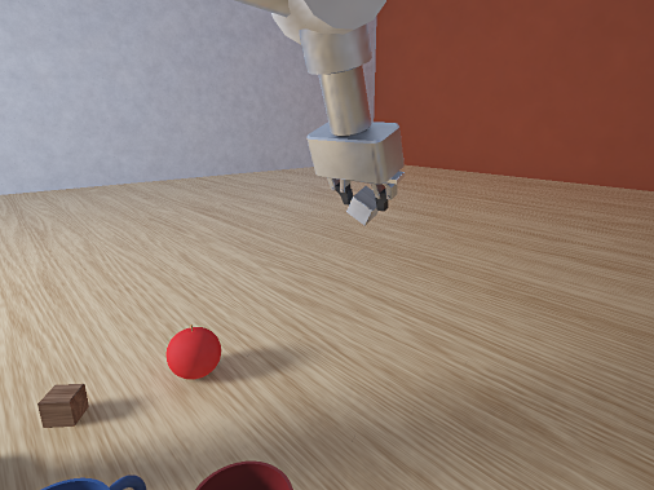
foreground pick, the block at (63, 405) vs the spot at (652, 79):
The block at (63, 405)
depth margin the spot at (70, 422) over the spot at (268, 476):
17.8 cm
the spot at (233, 321) distance to camera:
83.7 cm
depth reading for the spot at (650, 484):
45.7 cm
the spot at (67, 273) to the block at (63, 405) straight line:
65.9 cm
